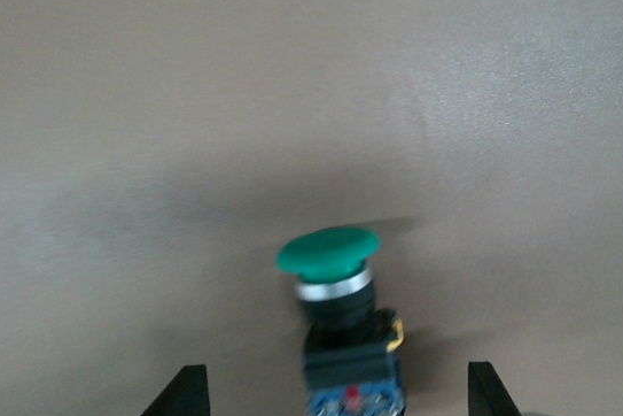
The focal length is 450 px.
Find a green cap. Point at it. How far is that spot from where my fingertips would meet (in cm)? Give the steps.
Where the fingertips would meet: at (338, 371), depth: about 16.4 cm
Green cap: at (331, 254), depth: about 16.5 cm
Ahead = object depth - fingertip depth = 16.5 - 16.4 = 0.1 cm
Right of the fingertips: about -0.3 cm
Down from the fingertips: about -4.3 cm
Distance = sqrt(ahead^2 + right^2 + down^2) = sqrt(0.1^2 + (-0.3)^2 + (-4.3)^2) = 4.3 cm
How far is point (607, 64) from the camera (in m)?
0.177
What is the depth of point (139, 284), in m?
0.192
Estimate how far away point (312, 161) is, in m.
0.184
